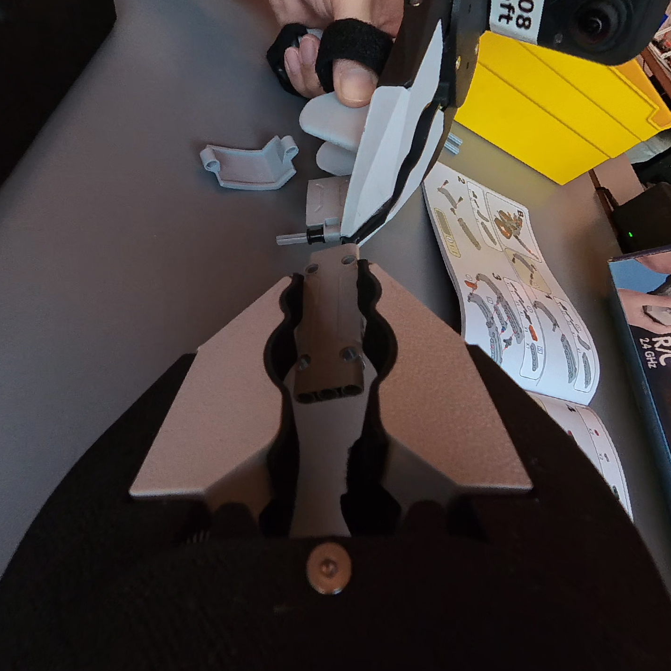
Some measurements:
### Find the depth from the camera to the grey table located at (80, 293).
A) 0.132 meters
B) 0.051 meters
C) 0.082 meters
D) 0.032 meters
A

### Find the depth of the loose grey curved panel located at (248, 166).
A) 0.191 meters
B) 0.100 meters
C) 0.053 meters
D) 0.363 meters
A

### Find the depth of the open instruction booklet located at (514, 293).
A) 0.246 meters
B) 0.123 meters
A

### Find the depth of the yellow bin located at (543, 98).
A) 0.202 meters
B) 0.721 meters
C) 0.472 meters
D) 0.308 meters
D

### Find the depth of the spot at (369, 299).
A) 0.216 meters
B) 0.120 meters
B

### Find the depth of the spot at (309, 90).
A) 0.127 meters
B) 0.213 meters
B

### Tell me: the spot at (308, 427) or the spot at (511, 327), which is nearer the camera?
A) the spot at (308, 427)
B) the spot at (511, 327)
A

